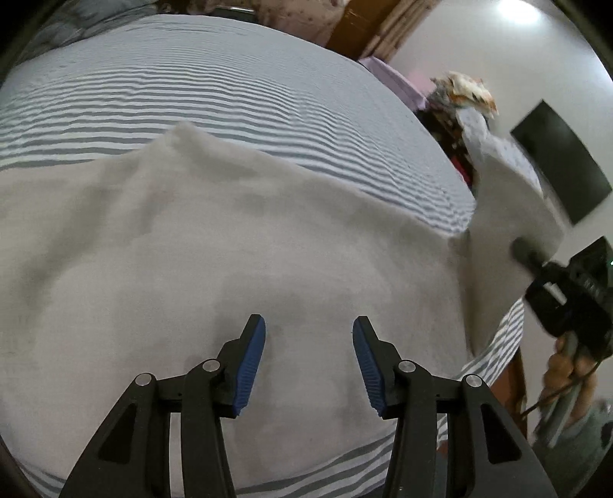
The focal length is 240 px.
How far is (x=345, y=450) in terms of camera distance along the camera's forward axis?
12.7 cm

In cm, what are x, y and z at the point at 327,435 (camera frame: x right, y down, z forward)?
(1.4, 12.1, 12.7)

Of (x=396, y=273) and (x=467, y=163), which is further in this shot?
(x=467, y=163)

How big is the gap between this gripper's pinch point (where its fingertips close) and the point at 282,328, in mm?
30

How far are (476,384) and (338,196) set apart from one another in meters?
0.186

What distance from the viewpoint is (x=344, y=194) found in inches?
8.43

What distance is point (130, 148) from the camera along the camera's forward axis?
0.493 feet

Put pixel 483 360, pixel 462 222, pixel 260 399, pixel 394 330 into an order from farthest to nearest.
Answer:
pixel 462 222
pixel 483 360
pixel 394 330
pixel 260 399

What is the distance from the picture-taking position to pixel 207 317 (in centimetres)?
13.3

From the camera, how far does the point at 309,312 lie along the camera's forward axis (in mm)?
167

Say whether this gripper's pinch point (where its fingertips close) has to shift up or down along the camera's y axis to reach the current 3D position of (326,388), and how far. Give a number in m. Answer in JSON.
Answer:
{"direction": "down", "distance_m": 0.055}

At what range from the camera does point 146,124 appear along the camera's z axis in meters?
0.168

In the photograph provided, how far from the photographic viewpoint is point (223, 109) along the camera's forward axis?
0.235 meters

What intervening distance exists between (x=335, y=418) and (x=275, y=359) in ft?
0.201

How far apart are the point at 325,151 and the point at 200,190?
0.602 ft

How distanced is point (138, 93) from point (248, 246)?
0.853ft

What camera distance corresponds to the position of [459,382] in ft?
0.216

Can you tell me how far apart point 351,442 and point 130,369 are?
0.509ft

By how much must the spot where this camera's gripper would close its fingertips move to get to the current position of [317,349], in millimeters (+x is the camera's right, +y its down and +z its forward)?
(8, 29, 26)

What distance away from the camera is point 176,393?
62mm

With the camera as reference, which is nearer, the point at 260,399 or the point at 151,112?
the point at 260,399

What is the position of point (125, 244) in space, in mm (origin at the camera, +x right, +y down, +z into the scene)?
(-121, -9, 123)

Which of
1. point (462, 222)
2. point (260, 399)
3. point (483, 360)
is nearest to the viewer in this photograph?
point (260, 399)

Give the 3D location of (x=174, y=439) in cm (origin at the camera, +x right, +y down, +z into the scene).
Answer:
(-7.4, 10.0, 8.5)

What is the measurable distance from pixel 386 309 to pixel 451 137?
1.941 metres

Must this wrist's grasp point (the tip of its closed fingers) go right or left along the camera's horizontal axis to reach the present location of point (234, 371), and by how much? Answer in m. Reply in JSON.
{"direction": "left", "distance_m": 0.025}

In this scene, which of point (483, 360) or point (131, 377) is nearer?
point (131, 377)
